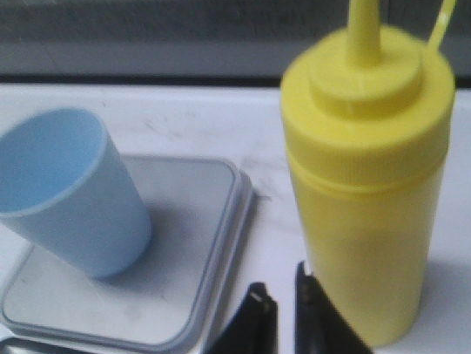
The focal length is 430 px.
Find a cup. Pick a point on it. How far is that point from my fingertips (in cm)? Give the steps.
Where the fingertips would meet: pixel (286, 312), depth: about 11.7 cm
Cup: pixel (70, 200), depth: about 20.8 cm
Forward = object depth - fingertip depth = 20.8 - 11.7 = 9.1 cm
Right of the fingertips: about -10.2 cm
Down from the fingertips: about -2.9 cm
Total distance = sqrt(forward^2 + right^2 + down^2) = sqrt(9.1^2 + (-10.2)^2 + (-2.9)^2) = 14.0 cm
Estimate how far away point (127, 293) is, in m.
0.26
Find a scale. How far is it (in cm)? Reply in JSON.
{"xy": [97, 346], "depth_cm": 25.9}
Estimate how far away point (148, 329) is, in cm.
24.8
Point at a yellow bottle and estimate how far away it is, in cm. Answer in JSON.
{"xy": [368, 95], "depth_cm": 13.4}
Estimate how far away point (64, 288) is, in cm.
27.3
